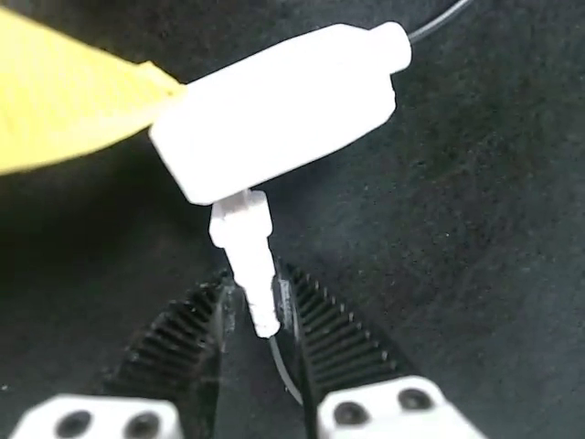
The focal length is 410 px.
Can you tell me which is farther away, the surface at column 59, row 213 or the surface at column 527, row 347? surface at column 527, row 347
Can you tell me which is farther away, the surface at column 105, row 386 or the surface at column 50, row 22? surface at column 50, row 22
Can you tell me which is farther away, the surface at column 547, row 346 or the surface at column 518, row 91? surface at column 547, row 346
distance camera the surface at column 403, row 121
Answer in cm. 13.4
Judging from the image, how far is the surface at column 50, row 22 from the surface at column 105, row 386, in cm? 9.9
